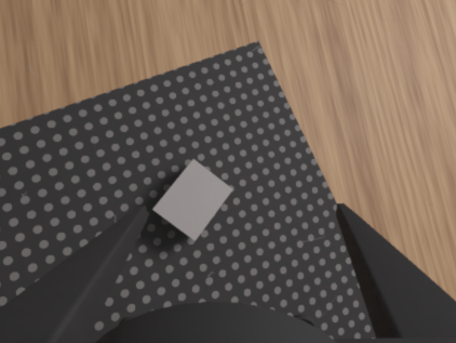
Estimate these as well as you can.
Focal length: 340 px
**Question:** Give me the fingertip distance to the block. Tell me briefly.
**Answer:** The block lies roughly 0.097 metres from the fingertips.

**Question:** Give me the fingertip distance to pixel (x=403, y=104). Tell me briefly.
**Answer:** Pixel (x=403, y=104) lies roughly 0.243 metres from the fingertips.

**Question:** Give me the fingertip distance to pixel (x=363, y=126). Tell me briefly.
**Answer:** Pixel (x=363, y=126) lies roughly 0.200 metres from the fingertips.

